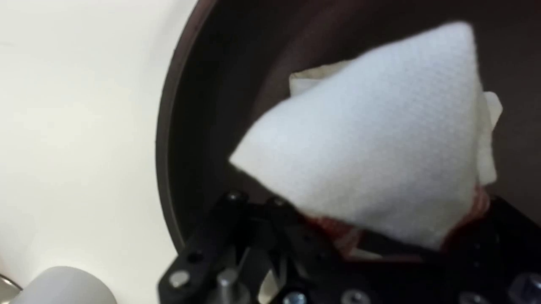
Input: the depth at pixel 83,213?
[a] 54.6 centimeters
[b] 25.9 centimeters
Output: b
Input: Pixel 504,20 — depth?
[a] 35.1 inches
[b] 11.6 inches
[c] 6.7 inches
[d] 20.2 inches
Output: c
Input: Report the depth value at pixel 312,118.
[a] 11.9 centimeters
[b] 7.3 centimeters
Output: a
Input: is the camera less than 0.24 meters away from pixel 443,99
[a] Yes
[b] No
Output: a
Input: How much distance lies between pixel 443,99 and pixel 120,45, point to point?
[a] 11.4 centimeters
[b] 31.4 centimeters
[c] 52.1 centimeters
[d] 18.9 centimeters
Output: d
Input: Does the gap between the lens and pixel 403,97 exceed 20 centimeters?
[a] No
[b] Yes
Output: a
